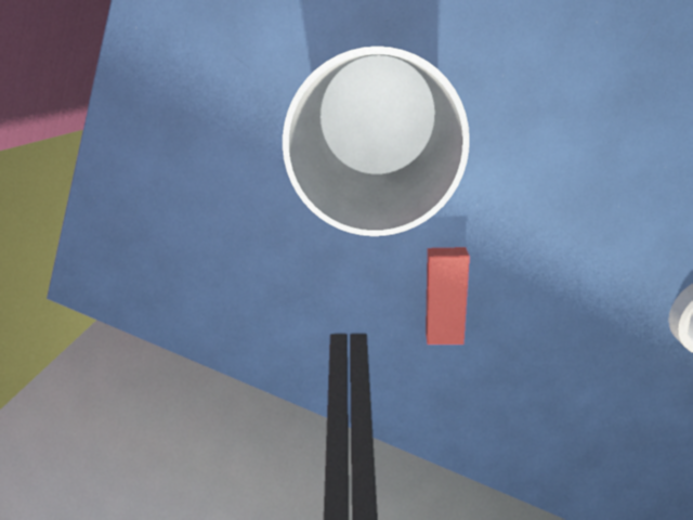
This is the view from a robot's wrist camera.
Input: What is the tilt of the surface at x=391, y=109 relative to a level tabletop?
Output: 0 deg
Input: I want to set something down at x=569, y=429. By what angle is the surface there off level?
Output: 0 deg
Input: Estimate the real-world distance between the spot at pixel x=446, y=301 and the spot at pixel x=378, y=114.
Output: 19 centimeters
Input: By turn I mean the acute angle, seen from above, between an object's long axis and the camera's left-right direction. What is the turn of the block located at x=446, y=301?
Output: 87 deg
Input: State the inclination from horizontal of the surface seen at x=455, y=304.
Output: 0 deg
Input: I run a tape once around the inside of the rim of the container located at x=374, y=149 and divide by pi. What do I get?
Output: 10 centimeters
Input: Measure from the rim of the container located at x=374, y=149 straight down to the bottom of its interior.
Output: 14 centimeters
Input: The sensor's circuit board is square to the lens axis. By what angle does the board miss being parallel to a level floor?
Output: 25 deg
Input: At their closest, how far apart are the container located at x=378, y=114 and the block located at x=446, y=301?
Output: 8 centimeters
